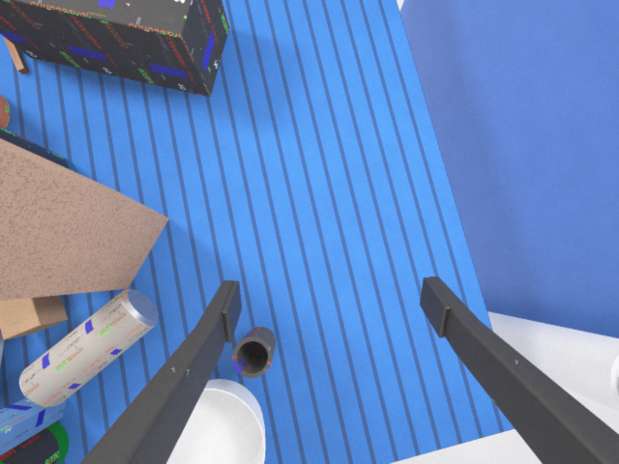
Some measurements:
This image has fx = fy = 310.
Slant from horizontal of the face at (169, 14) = 0°
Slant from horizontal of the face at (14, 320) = 0°
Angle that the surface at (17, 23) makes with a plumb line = 0°
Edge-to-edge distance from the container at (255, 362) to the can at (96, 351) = 4 in
